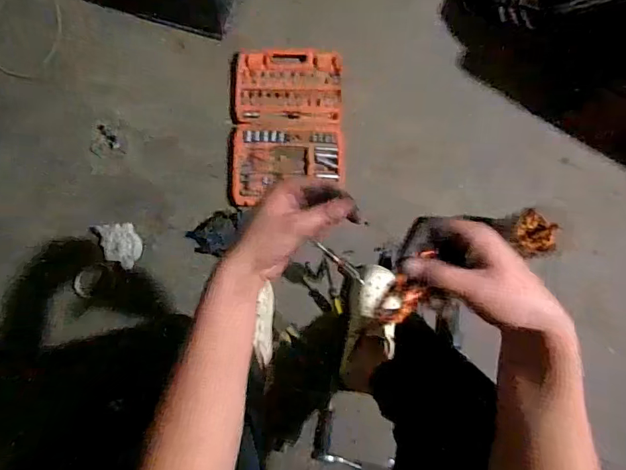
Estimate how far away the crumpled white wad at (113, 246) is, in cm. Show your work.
Edge pixels: (90, 228), (133, 267)
Physical size ~ 13.0 cm
Size in the image = sqrt((133 - 90)**2 + (267 - 228)**2) = 58 px
Focal length ~ 420 px
Distance from the camera = focal length * physical size / size in the image = 420 * 13.0 / 58 = 94.1 cm
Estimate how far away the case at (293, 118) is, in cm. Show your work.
Edge pixels: (252, 50), (251, 206)
Physical size ~ 37.4 cm
Size in the image = sqrt((252 - 251)**2 + (206 - 50)**2) = 156 px
Distance from the camera = focal length * physical size / size in the image = 420 * 37.4 / 156 = 100.7 cm
